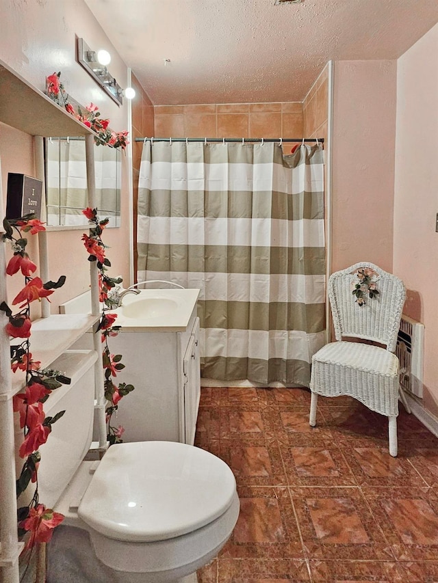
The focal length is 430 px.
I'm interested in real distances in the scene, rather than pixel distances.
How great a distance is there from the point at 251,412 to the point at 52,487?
181 cm

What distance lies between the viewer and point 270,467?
7.18 feet

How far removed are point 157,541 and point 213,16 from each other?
2.38 meters

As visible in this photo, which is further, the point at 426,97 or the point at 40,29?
the point at 426,97

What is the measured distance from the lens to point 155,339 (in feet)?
6.22

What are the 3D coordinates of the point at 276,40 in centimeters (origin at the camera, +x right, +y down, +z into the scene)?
(34, -148, 254)

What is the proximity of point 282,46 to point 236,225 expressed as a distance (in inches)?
46.1

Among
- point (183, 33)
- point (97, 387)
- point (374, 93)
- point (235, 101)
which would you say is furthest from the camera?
point (235, 101)

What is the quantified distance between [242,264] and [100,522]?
225 cm

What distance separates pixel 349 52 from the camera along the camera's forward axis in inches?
107

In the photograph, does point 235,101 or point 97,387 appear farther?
point 235,101

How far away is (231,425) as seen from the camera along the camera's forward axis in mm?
2645

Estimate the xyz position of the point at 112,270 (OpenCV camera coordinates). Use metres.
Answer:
(-0.66, -0.13, 2.67)

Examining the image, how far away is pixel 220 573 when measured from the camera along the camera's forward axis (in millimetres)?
1530

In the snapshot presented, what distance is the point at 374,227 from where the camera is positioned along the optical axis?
3.01 meters

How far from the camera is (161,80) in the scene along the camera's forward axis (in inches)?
124

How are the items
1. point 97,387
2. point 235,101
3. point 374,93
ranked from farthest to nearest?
point 235,101, point 374,93, point 97,387

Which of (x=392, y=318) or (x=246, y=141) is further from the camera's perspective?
(x=246, y=141)

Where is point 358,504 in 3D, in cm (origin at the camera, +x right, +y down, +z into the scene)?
(61, 94, 189)

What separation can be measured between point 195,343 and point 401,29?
2.12m

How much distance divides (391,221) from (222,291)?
1.29 metres

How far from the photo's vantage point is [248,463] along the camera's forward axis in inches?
87.3

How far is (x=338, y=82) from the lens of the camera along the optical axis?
2902 millimetres
